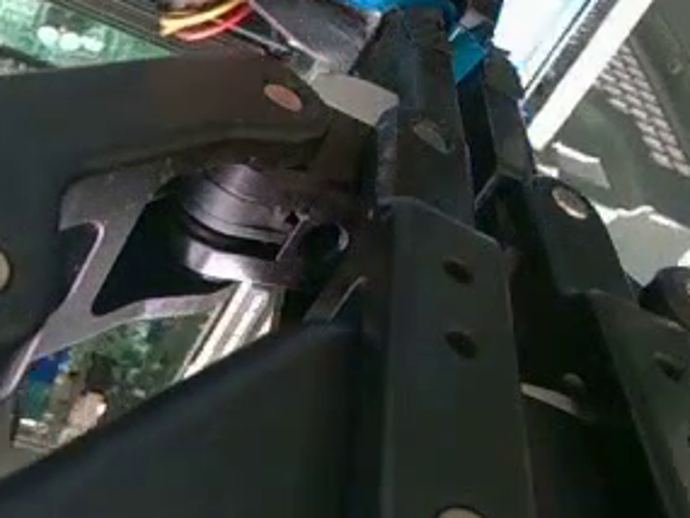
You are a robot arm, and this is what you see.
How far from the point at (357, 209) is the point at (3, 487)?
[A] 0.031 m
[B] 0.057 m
B
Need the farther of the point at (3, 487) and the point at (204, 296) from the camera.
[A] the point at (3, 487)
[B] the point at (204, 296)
B
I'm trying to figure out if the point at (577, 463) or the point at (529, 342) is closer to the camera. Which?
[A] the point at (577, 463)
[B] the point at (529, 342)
A
